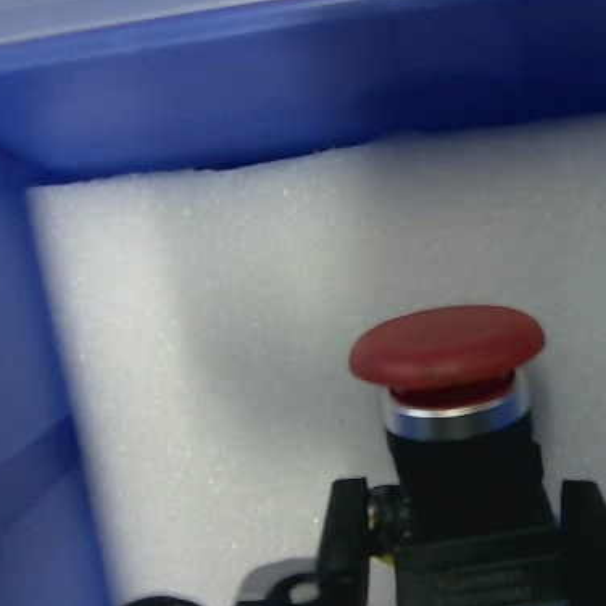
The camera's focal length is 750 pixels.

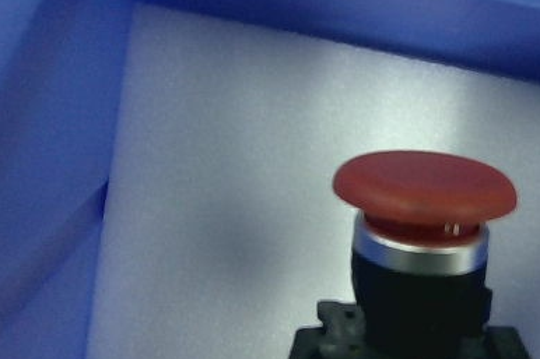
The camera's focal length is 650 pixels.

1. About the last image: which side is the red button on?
right
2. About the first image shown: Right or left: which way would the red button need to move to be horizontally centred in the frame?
left
